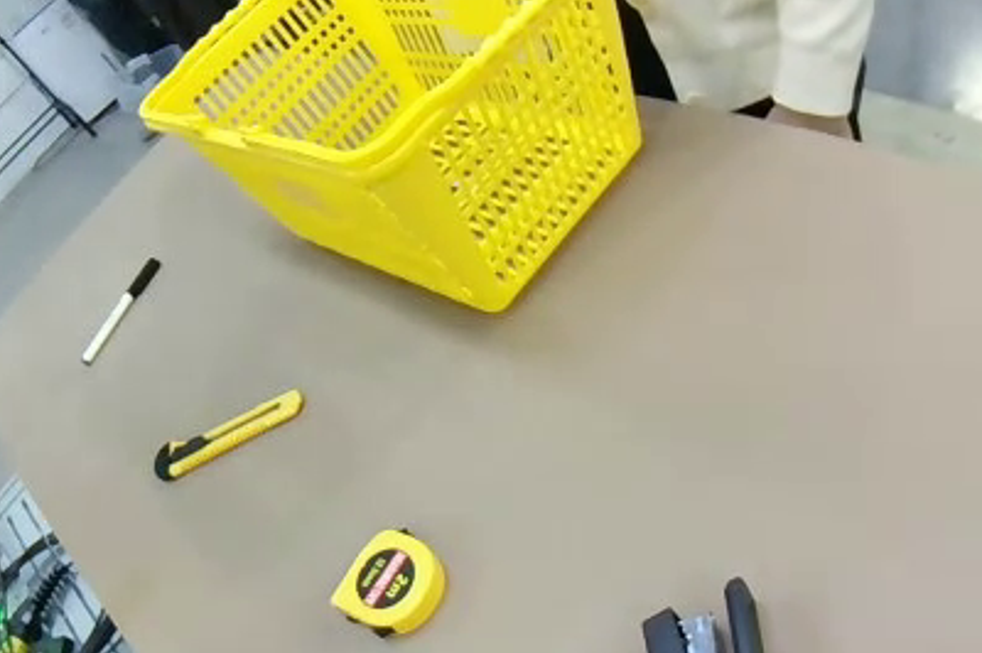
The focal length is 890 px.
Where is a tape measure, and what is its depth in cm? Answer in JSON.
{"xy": [389, 583], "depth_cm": 51.9}
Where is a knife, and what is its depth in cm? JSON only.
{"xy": [224, 433], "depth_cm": 69.7}
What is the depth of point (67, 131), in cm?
427.9
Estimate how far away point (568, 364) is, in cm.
57.0
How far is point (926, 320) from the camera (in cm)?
45.1
